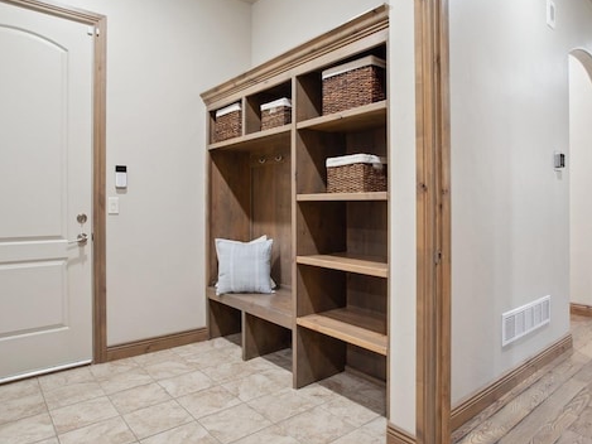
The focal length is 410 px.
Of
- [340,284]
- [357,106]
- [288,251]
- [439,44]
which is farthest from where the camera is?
[288,251]

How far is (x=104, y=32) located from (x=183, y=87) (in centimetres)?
65

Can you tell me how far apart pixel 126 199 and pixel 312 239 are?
4.67ft

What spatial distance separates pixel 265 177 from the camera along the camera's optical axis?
338 centimetres

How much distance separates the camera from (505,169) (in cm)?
226

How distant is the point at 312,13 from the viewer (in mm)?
3072

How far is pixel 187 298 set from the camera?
10.8 feet

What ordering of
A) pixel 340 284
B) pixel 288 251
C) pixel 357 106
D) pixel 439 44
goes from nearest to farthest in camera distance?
pixel 439 44
pixel 357 106
pixel 340 284
pixel 288 251

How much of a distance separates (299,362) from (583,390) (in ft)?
5.30

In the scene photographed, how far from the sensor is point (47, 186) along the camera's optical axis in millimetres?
2661

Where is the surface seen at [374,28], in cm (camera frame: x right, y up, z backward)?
(38, 94, -194)

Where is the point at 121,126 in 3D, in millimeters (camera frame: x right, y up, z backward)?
(-1253, 688, -2933)

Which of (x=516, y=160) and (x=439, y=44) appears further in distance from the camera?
(x=516, y=160)

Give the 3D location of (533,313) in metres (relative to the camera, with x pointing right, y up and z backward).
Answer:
(1.47, -0.56, -2.52)

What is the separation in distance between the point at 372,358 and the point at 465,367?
669 millimetres

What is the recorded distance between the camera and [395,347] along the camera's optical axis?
179cm

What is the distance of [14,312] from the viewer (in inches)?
102

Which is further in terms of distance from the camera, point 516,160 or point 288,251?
point 288,251

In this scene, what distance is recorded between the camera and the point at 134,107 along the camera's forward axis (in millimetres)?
2990

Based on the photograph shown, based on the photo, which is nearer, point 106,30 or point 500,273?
point 500,273

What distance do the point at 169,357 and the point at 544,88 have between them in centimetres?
318

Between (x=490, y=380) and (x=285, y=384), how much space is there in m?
1.15

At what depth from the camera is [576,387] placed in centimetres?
235
